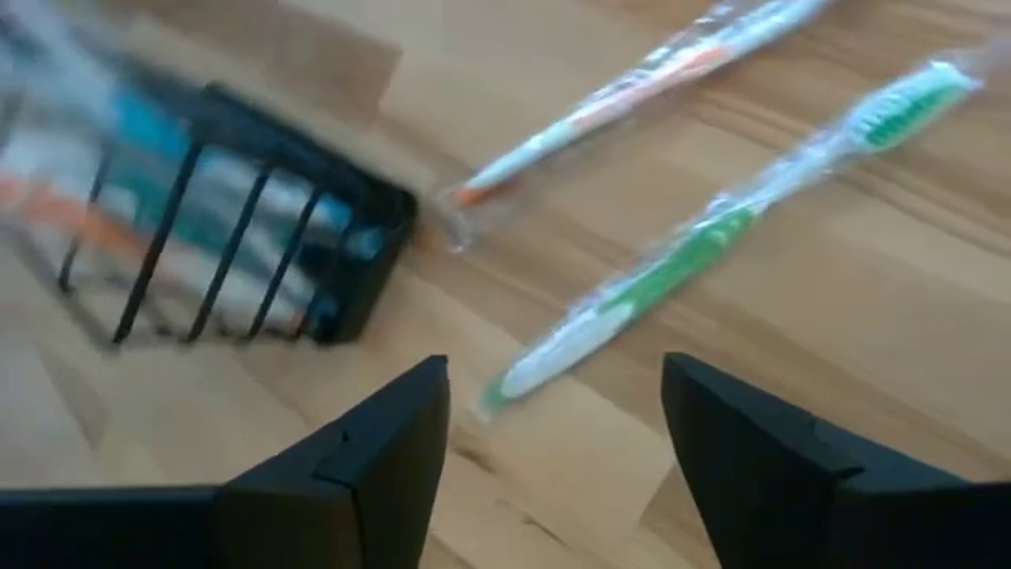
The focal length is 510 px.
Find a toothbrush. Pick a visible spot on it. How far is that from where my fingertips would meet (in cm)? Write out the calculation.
Where the fingertips would meet: at (564, 372), depth ≈ 10.9 cm
Toothbrush: at (904, 108), depth ≈ 15.0 cm
Forward = object depth - fingertip depth = 15.0 - 10.9 = 4.1 cm
Right of the fingertips ≈ 10.5 cm
Down from the fingertips ≈ -7.1 cm
Total distance = sqrt(forward^2 + right^2 + down^2) = sqrt(4.1^2 + 10.5^2 + (-7.1)^2) = 13.3 cm
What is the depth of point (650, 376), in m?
0.187
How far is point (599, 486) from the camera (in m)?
0.192
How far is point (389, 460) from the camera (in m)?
0.068
